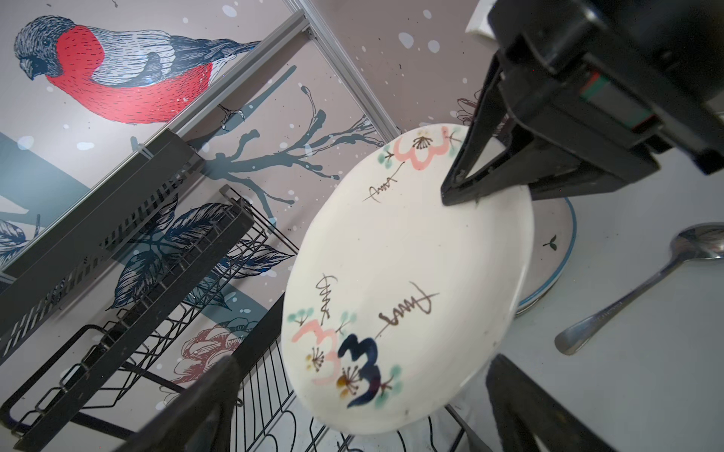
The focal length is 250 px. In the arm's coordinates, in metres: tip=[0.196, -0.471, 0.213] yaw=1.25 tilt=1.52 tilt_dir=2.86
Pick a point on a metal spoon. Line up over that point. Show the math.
Metal spoon: pixel (646, 281)
Spot straight below the gripper: (412, 411)
Gap right in the picture ≈ 0.159 m
Gap up in the picture ≈ 0.105 m
Picture right, in the arm's axes = (cos(yaw), sin(yaw)) = (cos(1.25), sin(1.25)) = (0.315, 0.949)
Picture up, in the arm's axes = (-sin(yaw), cos(yaw)) = (-0.949, 0.315)
Move = gap right × picture right + gap up × picture up = 0.159 × (0.315, 0.949) + 0.105 × (-0.949, 0.315) = (-0.050, 0.184) m
New position = tip + move = (0.196, -0.471) + (-0.050, 0.184) = (0.146, -0.287) m
Length of the move = √((-0.050)² + 0.184²) = 0.191 m
Lined up before moving (within 0.02 m)? 0.191 ≥ 0.02, so no
